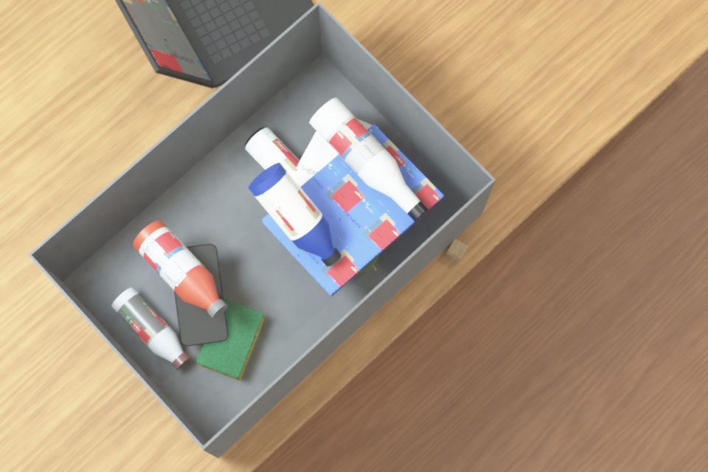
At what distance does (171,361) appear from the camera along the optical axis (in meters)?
2.14

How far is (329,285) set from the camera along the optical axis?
207.1cm

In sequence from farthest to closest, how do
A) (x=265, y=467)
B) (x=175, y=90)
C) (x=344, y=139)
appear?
(x=265, y=467) → (x=175, y=90) → (x=344, y=139)

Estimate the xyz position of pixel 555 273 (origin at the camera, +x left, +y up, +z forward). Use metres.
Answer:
(-0.433, -0.082, 2.817)

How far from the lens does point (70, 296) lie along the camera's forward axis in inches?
79.91

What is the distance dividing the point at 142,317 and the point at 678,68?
101.3 cm

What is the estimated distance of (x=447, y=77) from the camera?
2.28 m

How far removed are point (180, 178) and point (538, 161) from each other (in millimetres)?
613

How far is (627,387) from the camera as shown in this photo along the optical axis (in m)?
2.76

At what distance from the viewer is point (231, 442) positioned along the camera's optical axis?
6.873 ft

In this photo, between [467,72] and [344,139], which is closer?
[344,139]

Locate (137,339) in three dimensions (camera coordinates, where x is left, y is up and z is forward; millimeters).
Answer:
(359, -172, 2176)

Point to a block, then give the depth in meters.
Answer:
[457,249], 2.186 meters

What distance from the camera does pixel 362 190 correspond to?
6.941 feet

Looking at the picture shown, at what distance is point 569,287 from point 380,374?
44.5 centimetres

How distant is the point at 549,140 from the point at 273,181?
0.53m

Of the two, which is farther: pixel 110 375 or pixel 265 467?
pixel 265 467

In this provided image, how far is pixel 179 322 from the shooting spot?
2118 millimetres
